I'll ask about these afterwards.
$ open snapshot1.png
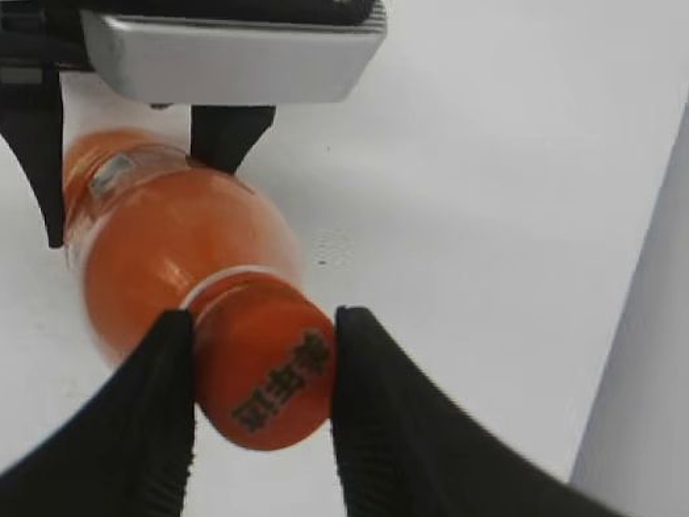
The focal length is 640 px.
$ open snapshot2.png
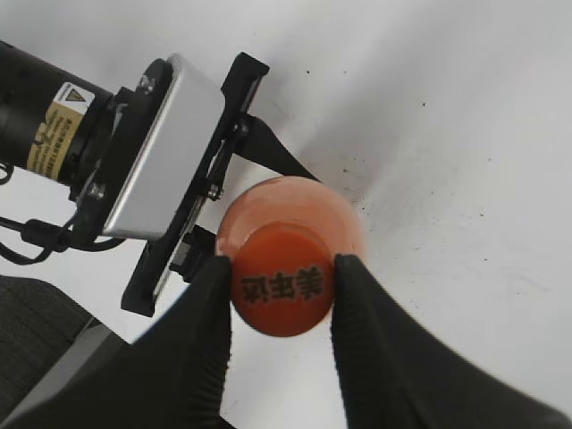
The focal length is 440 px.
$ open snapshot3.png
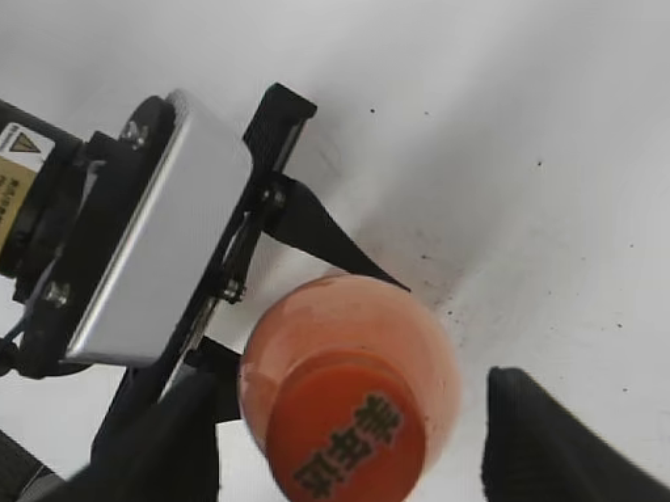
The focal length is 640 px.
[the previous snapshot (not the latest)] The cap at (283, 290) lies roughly 0.5 cm from the fingertips.
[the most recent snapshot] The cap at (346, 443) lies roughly 0.7 cm from the fingertips.
